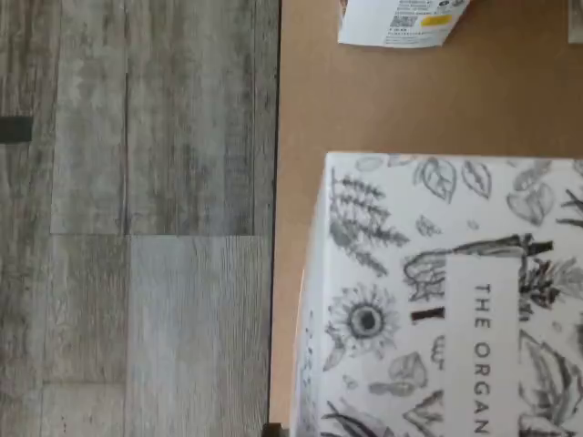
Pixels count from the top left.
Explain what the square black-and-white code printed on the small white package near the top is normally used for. It is normally scanned with a phone or reader to pull up information or a link.
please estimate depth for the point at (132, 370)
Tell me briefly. Estimated at 0.361 m.
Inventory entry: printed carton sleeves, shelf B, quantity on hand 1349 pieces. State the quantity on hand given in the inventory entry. The quantity on hand is 1349 pieces.
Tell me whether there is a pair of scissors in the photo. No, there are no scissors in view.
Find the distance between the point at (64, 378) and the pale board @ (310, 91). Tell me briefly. 0.242 m or so.
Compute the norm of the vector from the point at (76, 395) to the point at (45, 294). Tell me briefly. ~0.069 m
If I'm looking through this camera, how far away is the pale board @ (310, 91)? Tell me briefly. I'd estimate 0.303 m.
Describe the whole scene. A white box decorated with black botanical drawings sits on a plain brown surface, with part of a smaller white package near the top edge. To the left is a grey wood-look plank floor.
